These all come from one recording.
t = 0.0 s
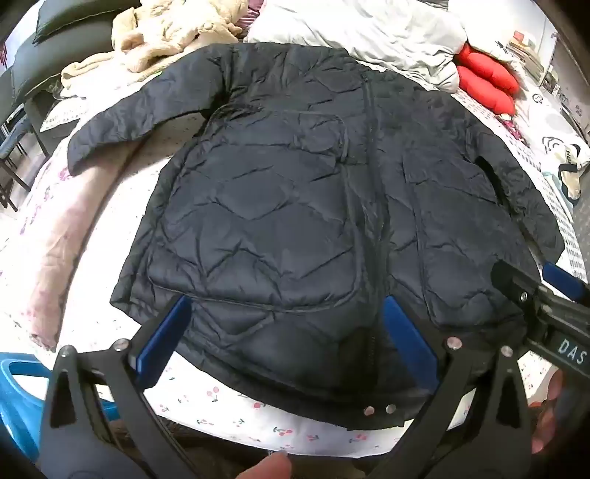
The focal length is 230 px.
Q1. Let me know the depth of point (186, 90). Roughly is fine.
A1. That's 268 millimetres.

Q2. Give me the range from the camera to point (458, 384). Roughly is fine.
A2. Maybe 47 millimetres.

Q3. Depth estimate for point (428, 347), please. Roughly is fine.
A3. It's 69 millimetres away.

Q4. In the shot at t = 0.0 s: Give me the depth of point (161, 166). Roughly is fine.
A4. About 300 millimetres from the camera.

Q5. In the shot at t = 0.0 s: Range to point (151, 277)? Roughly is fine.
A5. I'd estimate 200 millimetres.

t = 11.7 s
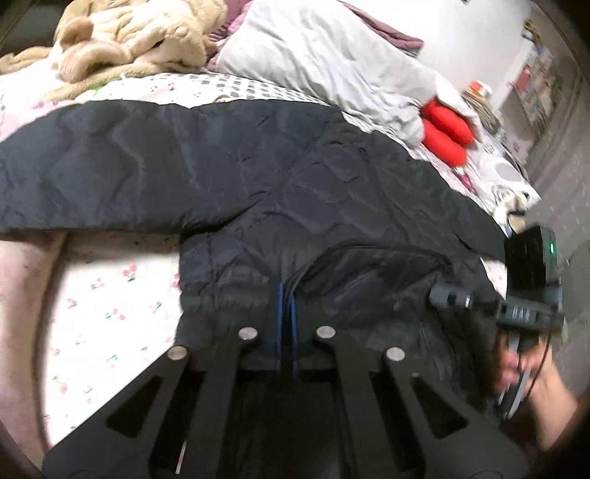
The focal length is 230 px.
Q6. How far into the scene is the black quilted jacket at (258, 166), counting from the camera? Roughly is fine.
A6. It's about 254 millimetres away.

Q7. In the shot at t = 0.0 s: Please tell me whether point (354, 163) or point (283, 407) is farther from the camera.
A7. Point (354, 163) is further away.

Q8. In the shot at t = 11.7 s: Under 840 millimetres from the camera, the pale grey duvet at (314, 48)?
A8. Yes.

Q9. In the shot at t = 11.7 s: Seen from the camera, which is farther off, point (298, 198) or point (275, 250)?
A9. Point (298, 198) is more distant.

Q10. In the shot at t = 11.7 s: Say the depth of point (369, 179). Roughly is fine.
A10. Maybe 356 millimetres.

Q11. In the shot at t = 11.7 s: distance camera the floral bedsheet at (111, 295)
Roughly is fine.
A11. Maybe 147 millimetres.

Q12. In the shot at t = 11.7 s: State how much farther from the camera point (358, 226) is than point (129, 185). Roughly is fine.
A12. 125 millimetres farther.

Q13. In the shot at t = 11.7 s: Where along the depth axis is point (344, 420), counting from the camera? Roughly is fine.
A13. Roughly 45 millimetres from the viewpoint.

